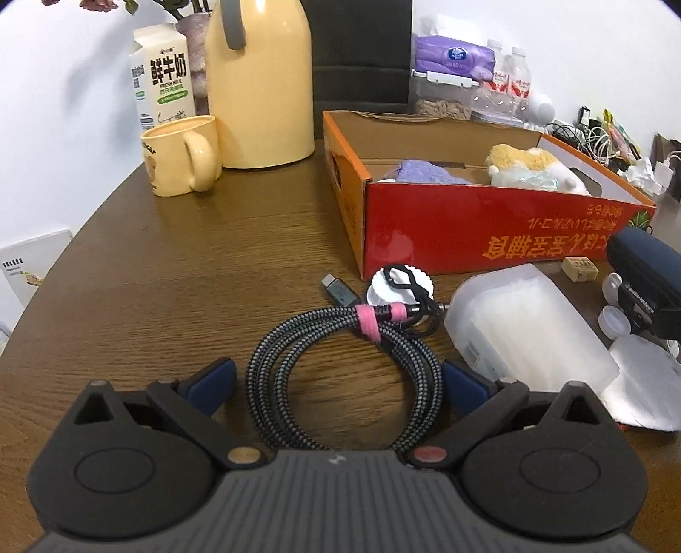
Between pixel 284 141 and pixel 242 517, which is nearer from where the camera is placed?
pixel 242 517

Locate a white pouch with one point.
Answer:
[647, 383]

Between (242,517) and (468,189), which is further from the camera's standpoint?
(468,189)

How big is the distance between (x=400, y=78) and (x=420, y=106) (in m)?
0.061

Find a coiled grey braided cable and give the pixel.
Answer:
(340, 374)

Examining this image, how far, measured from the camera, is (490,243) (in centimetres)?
19.8

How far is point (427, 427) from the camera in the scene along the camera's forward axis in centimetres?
12.0

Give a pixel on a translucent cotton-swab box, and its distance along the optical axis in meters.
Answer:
(523,332), 0.124 meters

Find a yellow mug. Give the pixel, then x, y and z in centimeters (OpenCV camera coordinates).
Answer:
(183, 157), at (-16.7, -13.7, 29.5)

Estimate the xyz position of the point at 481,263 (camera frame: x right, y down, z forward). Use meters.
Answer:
(0.102, -0.015, 0.211)

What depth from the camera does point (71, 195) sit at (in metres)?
0.551

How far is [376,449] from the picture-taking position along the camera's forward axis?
12.4cm

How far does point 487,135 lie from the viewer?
36.3 centimetres

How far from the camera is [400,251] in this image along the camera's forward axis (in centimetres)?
19.4

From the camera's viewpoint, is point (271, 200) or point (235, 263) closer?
point (235, 263)

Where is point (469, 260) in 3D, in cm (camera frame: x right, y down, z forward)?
(9.1, -1.6, 20.7)

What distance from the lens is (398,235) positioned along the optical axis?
0.605 feet

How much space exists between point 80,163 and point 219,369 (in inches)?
28.99

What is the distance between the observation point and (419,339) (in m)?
0.160

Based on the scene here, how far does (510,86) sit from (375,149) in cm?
42.9

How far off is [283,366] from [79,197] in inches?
30.51
